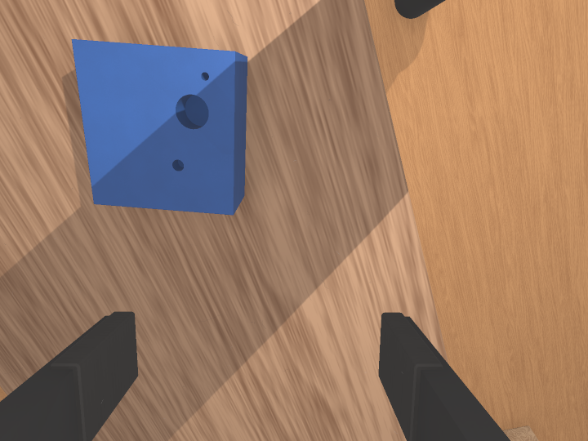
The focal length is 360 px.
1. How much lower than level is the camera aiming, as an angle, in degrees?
69°
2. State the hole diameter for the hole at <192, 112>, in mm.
26 mm
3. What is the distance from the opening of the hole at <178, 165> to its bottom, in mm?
14 mm
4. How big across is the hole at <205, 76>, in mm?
6 mm
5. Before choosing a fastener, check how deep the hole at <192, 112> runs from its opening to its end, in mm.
23 mm
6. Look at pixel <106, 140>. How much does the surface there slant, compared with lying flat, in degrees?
0°
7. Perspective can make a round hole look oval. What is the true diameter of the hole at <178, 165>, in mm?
10 mm
